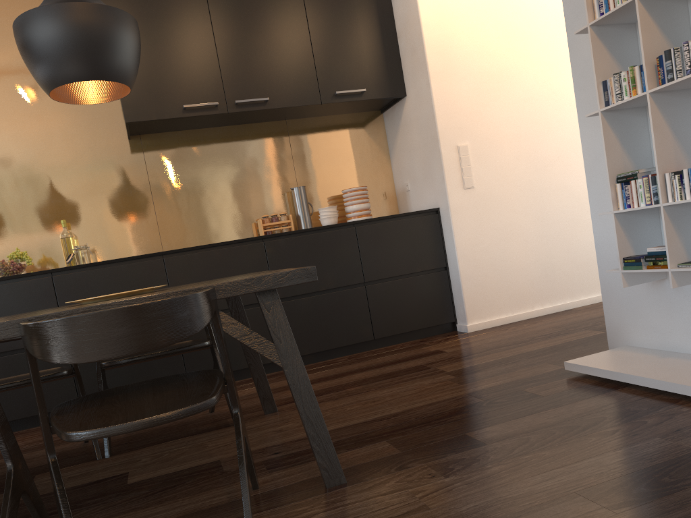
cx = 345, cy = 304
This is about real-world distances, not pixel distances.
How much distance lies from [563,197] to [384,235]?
4.52ft

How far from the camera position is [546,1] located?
424cm

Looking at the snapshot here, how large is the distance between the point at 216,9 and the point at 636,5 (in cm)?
276

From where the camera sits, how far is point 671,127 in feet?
6.99

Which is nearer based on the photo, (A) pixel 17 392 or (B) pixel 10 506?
(B) pixel 10 506

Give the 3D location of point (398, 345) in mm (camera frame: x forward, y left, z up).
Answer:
(4099, -364, -287)

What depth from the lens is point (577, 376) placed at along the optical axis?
8.51ft

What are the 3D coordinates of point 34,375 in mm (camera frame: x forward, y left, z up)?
(1537, 802, -184)

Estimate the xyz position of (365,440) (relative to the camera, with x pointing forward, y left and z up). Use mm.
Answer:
(2226, -74, -509)

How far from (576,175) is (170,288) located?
10.6ft

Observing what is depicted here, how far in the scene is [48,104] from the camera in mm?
4047

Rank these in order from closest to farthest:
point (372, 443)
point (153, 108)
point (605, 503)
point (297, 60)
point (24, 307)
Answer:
1. point (605, 503)
2. point (372, 443)
3. point (24, 307)
4. point (153, 108)
5. point (297, 60)

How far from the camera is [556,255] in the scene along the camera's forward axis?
14.2 feet

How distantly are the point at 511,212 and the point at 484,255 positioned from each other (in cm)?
37

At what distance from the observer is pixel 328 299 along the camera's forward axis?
13.0 feet

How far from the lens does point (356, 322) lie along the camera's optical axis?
13.2 ft

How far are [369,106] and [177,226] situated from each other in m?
1.71

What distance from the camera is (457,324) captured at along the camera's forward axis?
168 inches

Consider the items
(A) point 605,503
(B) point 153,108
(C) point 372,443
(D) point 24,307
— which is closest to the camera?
(A) point 605,503

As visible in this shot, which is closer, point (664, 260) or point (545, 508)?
point (545, 508)

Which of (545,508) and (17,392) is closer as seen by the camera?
(545,508)

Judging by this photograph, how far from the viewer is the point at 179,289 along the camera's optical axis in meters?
1.86

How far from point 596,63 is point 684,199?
0.65m
